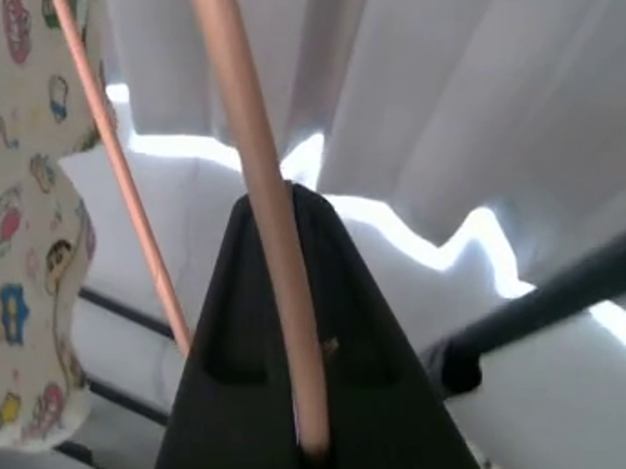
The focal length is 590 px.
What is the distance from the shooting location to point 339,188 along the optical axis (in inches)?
45.85

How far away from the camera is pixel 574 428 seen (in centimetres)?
113.1

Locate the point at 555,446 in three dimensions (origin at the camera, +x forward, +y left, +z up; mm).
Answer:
(1125, -429, -381)

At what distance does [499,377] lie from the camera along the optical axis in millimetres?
1122

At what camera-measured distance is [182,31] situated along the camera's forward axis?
3.024 ft

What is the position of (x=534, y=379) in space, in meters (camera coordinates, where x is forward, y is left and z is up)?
(1.133, -0.395, -0.263)

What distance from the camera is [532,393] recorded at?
3.723ft

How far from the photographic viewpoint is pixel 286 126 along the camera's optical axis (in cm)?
106.6

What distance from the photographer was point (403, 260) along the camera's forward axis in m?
1.135

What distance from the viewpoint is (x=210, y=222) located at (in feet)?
3.679

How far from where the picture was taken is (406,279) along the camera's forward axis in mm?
1127

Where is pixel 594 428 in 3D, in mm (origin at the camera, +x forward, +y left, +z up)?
(1128, -496, -347)
